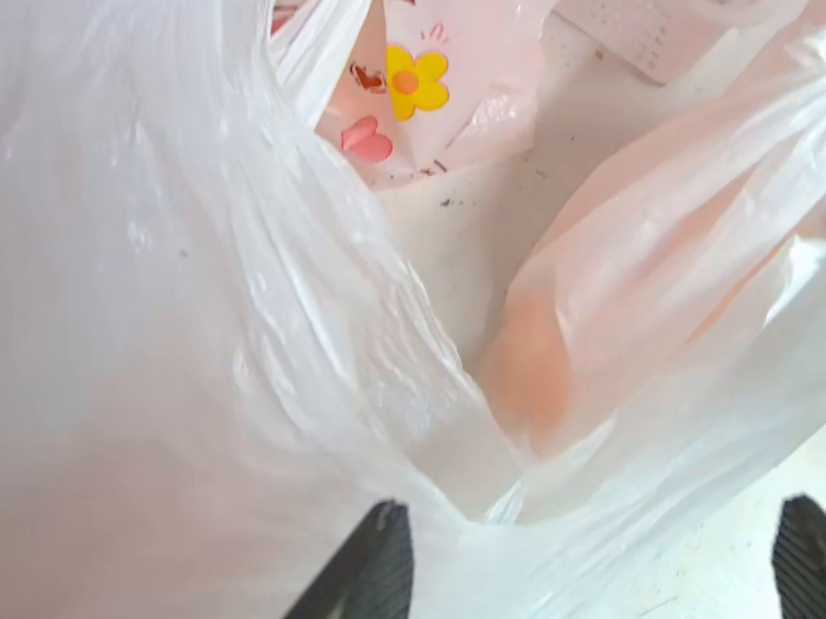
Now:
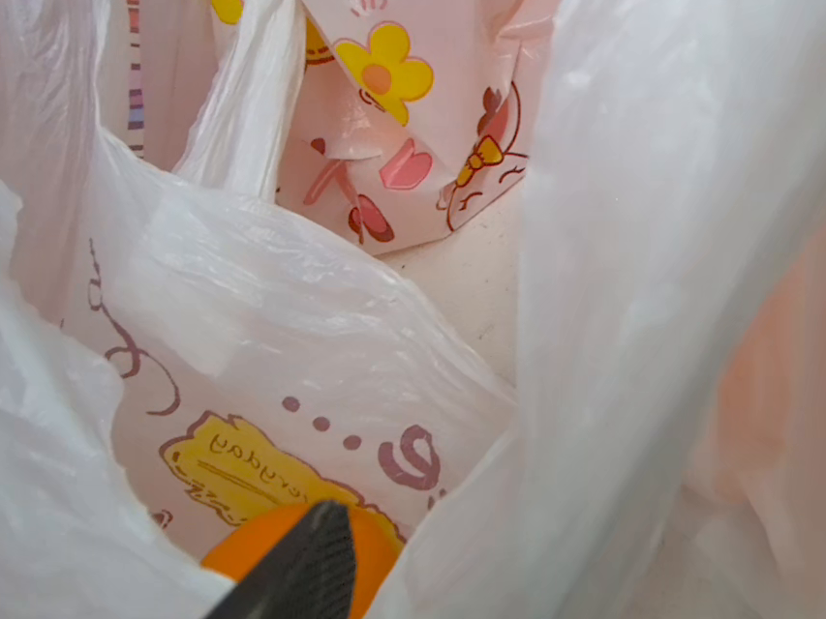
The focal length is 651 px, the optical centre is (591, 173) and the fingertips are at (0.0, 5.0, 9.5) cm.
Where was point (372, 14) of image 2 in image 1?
[433, 42]
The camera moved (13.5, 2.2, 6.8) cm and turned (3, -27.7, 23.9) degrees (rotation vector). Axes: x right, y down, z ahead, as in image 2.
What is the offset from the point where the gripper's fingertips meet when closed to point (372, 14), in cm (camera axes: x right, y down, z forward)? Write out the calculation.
Match in image 1: (433, 42)
Lens distortion: small
With the camera's turn undone = (433, 42) rotated by (-3, 27.7, -23.9) degrees = (713, 87)
Shift in x = 713 - 372 = 341 px
Pixels from centre = 713 - 591 = 122 px
Depth = (focal length * move right - pixels from centre * move ahead) / shift = (651 * 13.5 - 122 * 6.8) / 341 = (8788.5 - 829.6) / 341 = 7958.9 / 341 = 23.3 cm
Right of the camera: about -7.8 cm
Down from the camera: about -5.4 cm
Offset = (right, down, depth) - fingertips = (-7.8, -5.4, 23.3) - (0.0, 5.0, 9.5) = (-7.8, -10.4, 13.8) cm
If I closed now, would that point be between the fingertips? no
